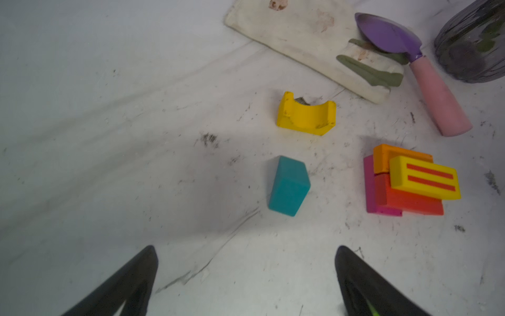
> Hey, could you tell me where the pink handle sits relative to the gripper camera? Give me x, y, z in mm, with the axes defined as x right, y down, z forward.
250, -41, 218
